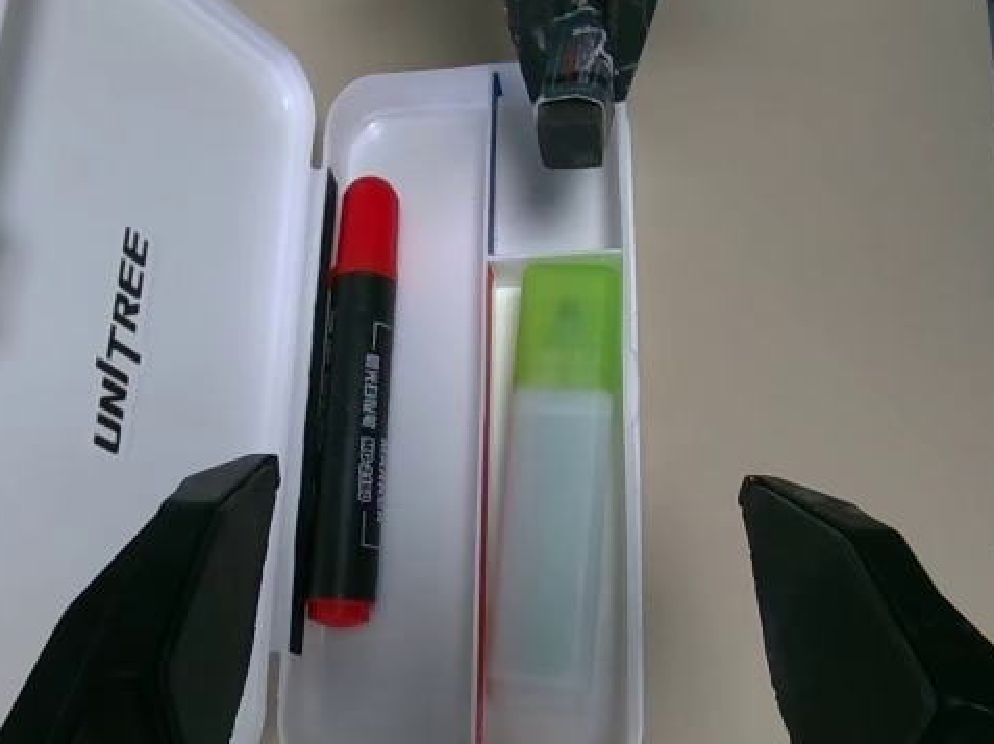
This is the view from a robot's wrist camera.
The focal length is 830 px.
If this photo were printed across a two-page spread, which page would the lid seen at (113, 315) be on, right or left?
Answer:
Left.
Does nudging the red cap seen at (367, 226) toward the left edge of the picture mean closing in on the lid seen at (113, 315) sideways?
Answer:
Yes.
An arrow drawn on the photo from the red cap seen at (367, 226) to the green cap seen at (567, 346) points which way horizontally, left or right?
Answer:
Right.
